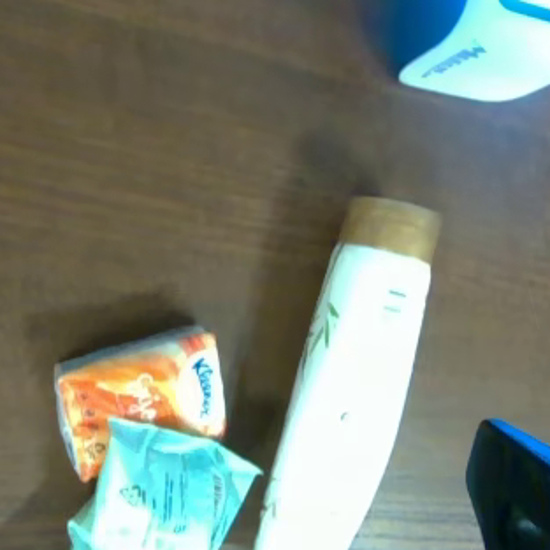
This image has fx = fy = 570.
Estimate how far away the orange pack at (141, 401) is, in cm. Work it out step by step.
Real span ≈ 7.6 cm
Endpoints: (60, 426), (220, 378)
Span in the image = sqrt((220 - 60)^2 + (426 - 378)^2) = 167 px
Depth = focal length * real span / span in the image = 570 * 7.6 / 167 = 25.9 cm
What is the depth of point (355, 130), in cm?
32.1
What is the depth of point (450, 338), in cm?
34.8
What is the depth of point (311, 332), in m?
0.286
